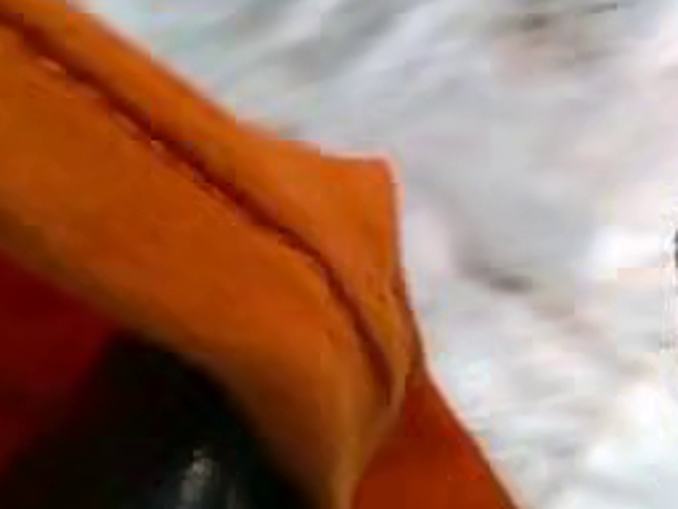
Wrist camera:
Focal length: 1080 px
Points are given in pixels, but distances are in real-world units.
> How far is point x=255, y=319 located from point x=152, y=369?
0.7cm.
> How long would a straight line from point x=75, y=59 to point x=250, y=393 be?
2.3cm.
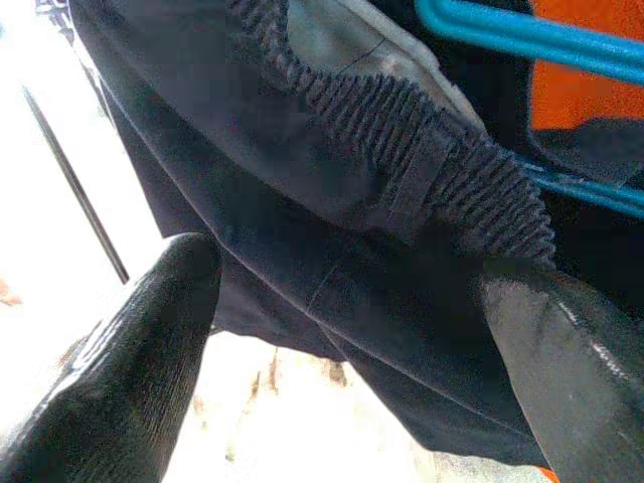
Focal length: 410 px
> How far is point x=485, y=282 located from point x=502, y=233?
1.2cm.
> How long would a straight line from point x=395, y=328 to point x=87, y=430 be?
8.4cm.
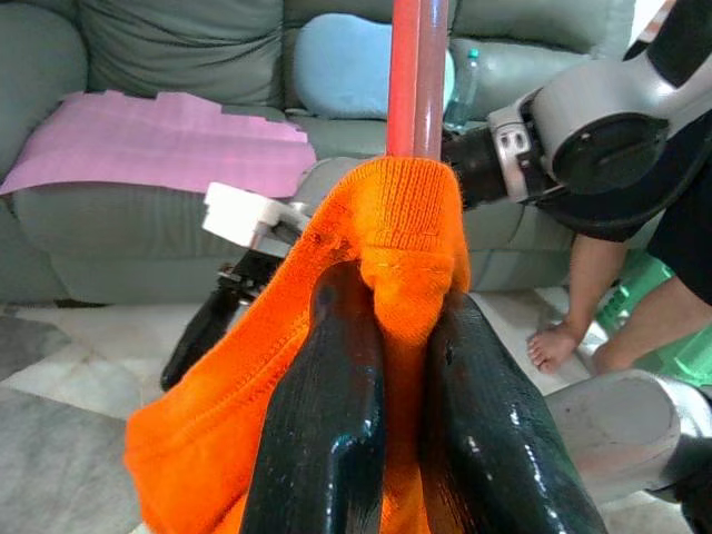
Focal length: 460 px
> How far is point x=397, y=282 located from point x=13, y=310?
129.4cm.
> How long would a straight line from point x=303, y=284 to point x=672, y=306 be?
119.9cm.
